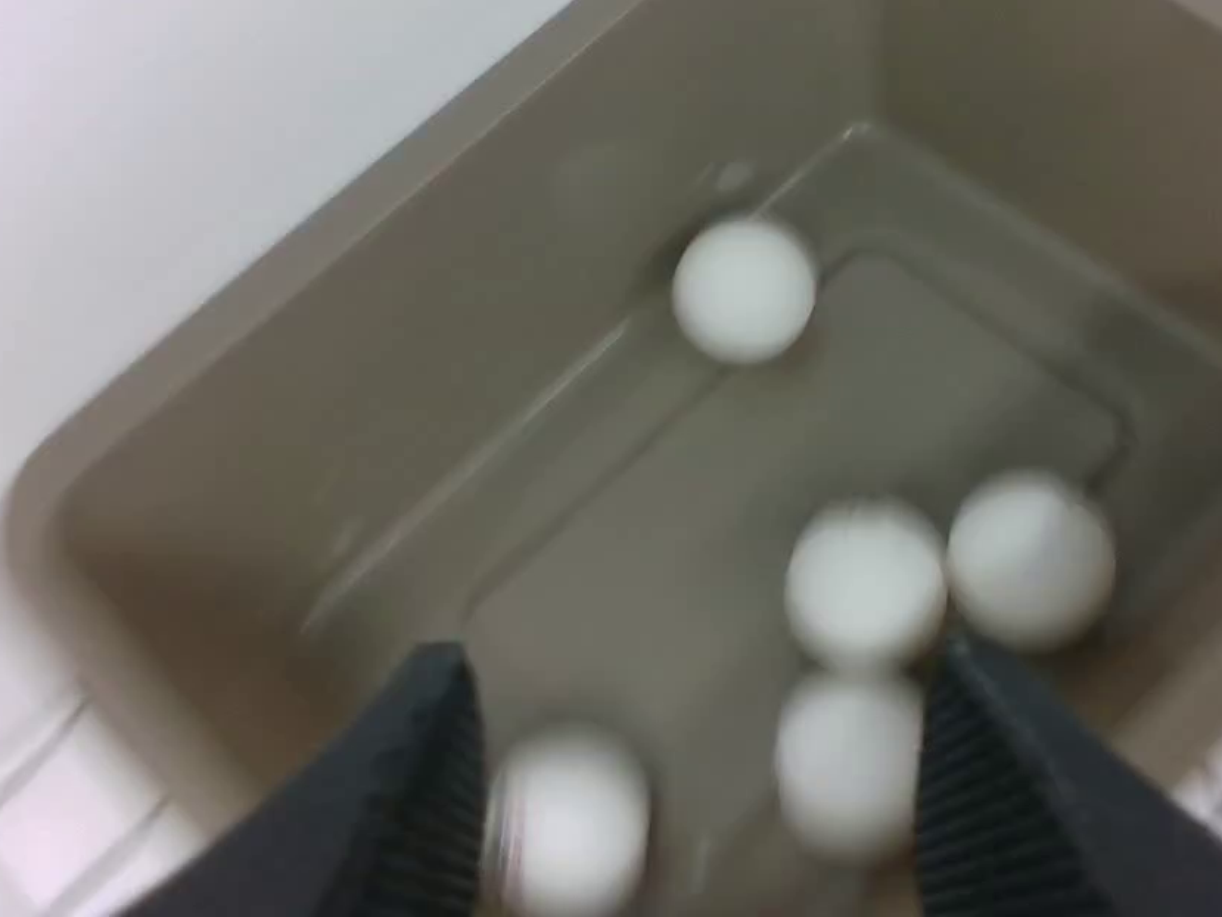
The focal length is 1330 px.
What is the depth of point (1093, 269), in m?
0.385
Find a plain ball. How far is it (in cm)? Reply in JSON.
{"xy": [1034, 546], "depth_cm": 31.0}
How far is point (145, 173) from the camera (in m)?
0.276
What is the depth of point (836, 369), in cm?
38.0
